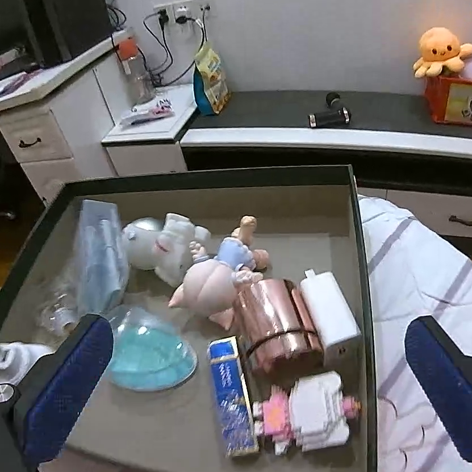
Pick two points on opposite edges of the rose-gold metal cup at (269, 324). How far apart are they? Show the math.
True span ≈ 4.2 cm
Edges: (242, 332), (309, 314)
Apparent span = √((309 − 242)² + (332 − 314)²) = 69 px
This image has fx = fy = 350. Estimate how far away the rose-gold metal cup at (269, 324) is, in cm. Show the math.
Distance from the camera = focal length × true span / apparent span = 350 × 4.2 / 69 = 21.3 cm
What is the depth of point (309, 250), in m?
0.288
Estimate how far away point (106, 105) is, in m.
1.122
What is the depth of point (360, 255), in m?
0.220
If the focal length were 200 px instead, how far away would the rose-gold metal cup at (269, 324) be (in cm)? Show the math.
Distance from the camera = focal length × true span / apparent span = 200 × 4.2 / 69 = 12.2 cm
